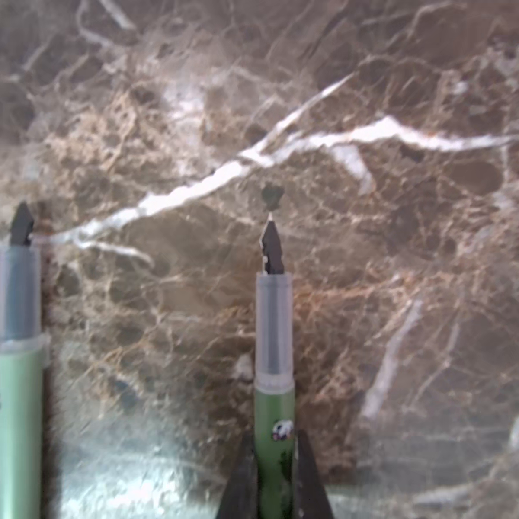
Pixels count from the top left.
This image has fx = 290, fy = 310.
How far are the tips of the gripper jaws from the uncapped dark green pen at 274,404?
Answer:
0.7in
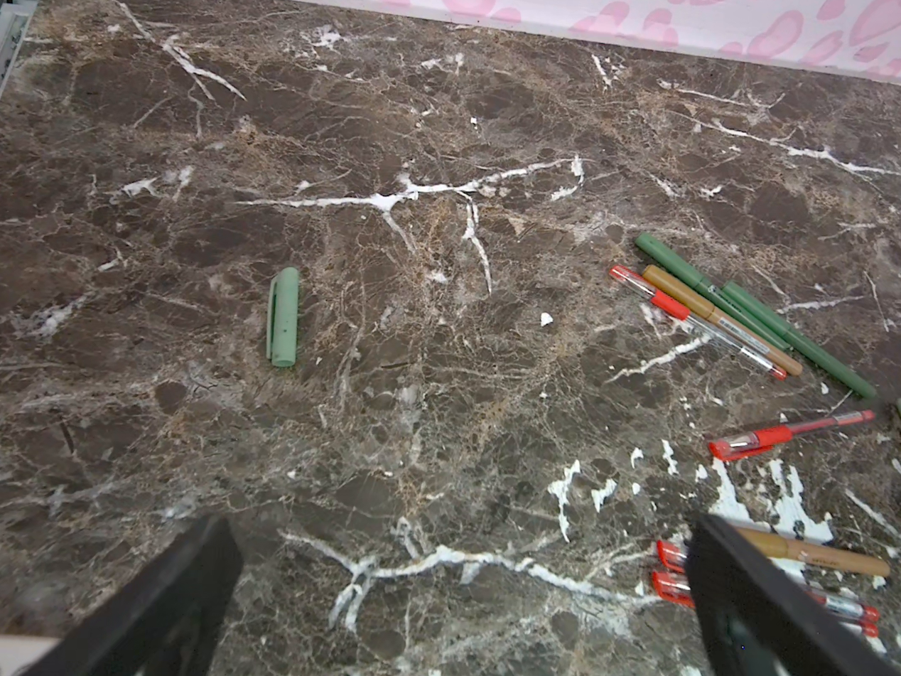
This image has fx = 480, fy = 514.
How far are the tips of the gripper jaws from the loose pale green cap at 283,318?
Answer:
8.7in
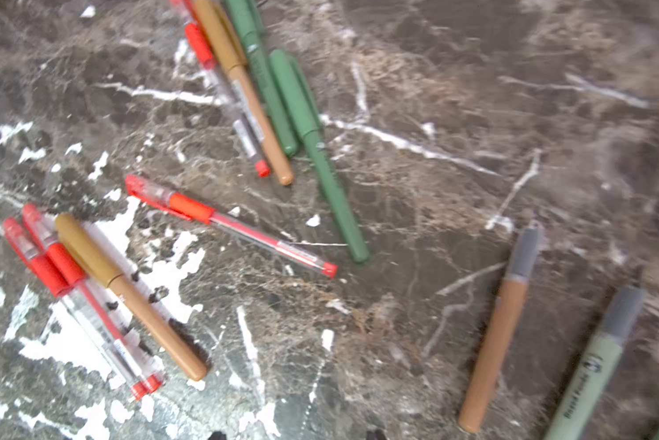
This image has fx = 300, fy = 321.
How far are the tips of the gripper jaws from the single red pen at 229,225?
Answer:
4.9in
